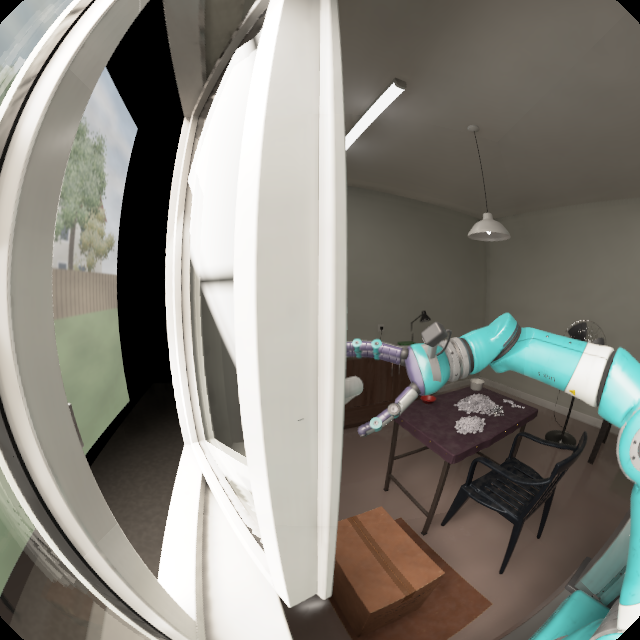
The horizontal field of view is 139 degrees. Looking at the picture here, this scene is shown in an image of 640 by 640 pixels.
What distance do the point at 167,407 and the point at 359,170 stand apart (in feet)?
11.87

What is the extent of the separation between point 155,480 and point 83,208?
2.77m

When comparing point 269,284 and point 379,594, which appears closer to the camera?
point 269,284

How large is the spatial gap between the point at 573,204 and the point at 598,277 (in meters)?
0.97

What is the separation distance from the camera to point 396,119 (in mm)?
1408

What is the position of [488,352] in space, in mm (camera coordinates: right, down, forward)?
(224, 43, 299)

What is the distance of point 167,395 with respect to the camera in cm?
327.7

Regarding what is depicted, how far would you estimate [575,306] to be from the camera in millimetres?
2167

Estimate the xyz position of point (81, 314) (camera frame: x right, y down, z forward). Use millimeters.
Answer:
(-2540, -59, 1985)

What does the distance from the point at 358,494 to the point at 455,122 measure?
2.78 metres

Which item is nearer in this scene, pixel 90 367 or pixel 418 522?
pixel 418 522

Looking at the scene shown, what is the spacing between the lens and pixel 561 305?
237.4 centimetres

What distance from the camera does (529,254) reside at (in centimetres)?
280.4

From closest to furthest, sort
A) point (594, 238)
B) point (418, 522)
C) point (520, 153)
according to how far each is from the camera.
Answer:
point (418, 522)
point (520, 153)
point (594, 238)

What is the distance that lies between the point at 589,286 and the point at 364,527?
3479 mm

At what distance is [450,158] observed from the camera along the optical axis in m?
1.84

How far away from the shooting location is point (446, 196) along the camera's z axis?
2.80 meters

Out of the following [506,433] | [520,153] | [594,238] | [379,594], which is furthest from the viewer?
[594,238]

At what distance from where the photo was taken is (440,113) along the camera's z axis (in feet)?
4.08

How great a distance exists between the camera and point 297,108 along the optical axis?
0.587ft

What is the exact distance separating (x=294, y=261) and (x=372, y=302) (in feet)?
9.52

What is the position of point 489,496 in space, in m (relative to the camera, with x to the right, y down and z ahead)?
(0.906, 0.943, 0.974)

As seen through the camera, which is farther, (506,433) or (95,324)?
(95,324)
